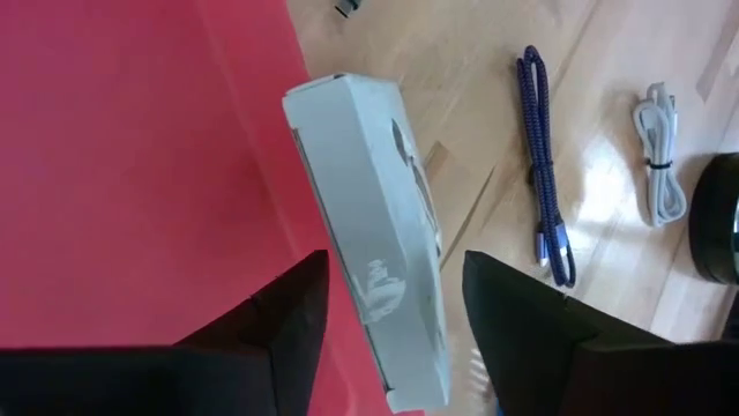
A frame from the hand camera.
How much should the claw move across and up or down to aim at the white packet at pixel (368, 231)? Reply in plain English. -> 0.010 meters to the left and 0.020 meters up in the end effector's frame.
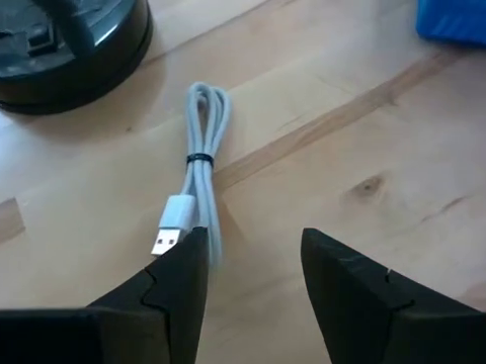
How much should the claw move across and up or down to aim at the black stand at pixel (43, 46)? Reply in plain English. -> 0.112 meters to the left and 0.066 meters up in the end effector's frame.
